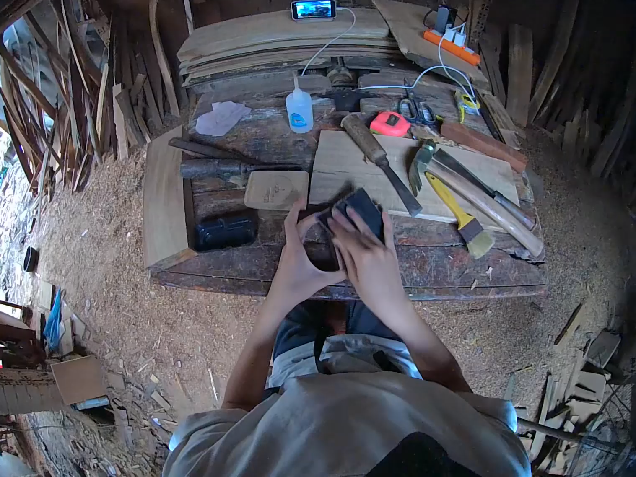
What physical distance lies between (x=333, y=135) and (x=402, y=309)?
1.113 ft

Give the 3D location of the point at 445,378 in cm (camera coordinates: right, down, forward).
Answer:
(21.7, 23.3, 34.6)

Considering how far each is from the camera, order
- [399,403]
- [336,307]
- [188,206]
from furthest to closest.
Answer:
1. [336,307]
2. [188,206]
3. [399,403]

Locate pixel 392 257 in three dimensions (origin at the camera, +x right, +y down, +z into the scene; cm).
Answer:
(10.0, 2.5, 33.5)

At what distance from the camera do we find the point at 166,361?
1.131 metres

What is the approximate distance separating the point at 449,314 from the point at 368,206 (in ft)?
3.647

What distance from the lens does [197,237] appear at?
1.350 feet

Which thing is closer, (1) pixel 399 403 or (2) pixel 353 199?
(1) pixel 399 403

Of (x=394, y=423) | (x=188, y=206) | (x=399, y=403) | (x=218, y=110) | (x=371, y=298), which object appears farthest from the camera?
(x=218, y=110)

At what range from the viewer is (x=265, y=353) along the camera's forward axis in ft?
1.204

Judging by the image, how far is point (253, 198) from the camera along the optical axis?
0.405 meters

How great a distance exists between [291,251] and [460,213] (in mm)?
294

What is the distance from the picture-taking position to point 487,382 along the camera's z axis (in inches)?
41.08

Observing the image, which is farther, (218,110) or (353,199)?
(218,110)

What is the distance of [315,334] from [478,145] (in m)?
0.575

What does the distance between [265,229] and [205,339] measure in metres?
1.061

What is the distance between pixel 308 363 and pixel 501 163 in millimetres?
614

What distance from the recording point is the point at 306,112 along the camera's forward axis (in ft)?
1.460

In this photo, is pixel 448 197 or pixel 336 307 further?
pixel 336 307

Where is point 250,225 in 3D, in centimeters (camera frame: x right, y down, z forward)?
(-11.4, -2.2, 42.1)

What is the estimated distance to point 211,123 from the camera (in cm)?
48.7

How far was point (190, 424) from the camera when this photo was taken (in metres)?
0.245

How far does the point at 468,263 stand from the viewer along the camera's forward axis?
0.394 m
